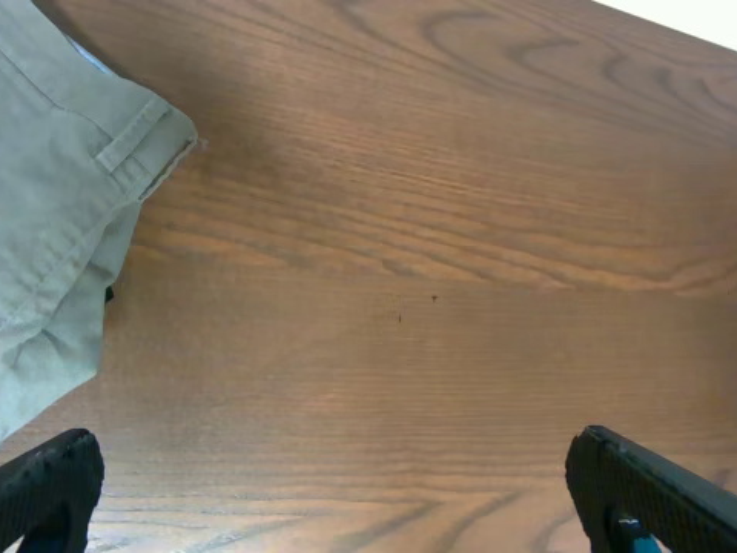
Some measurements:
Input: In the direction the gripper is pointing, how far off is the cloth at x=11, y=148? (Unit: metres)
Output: 0.156 metres
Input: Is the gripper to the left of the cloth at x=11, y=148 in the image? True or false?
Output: false
